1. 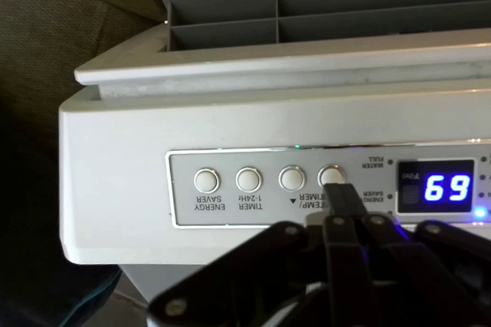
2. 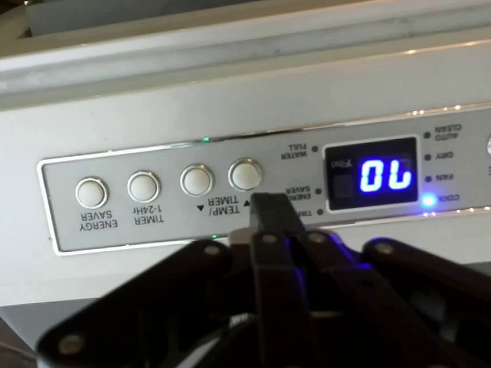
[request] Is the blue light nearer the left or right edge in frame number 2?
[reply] Right.
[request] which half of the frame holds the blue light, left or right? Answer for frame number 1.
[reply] Right.
